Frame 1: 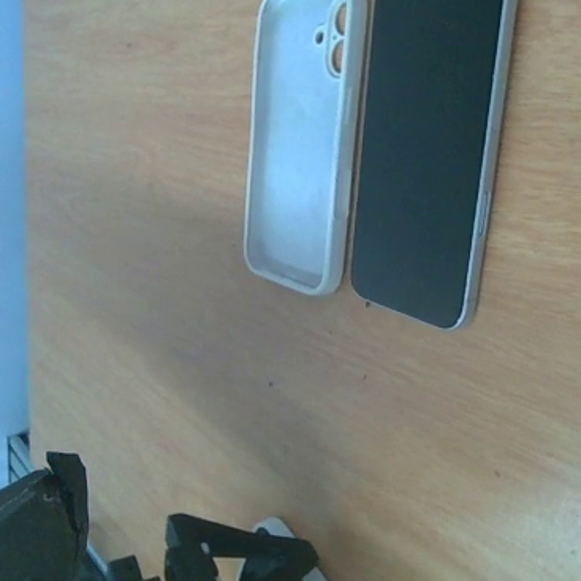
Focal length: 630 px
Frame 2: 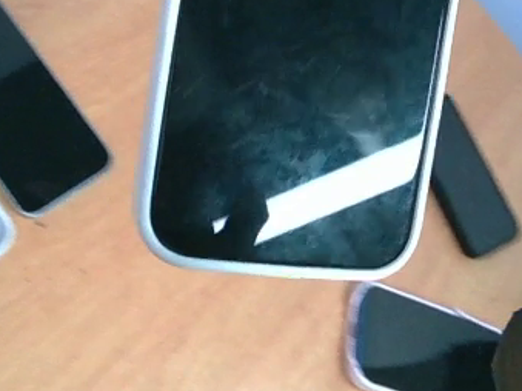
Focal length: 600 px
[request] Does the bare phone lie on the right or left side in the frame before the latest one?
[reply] Right.
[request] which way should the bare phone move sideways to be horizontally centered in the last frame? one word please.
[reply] Right.
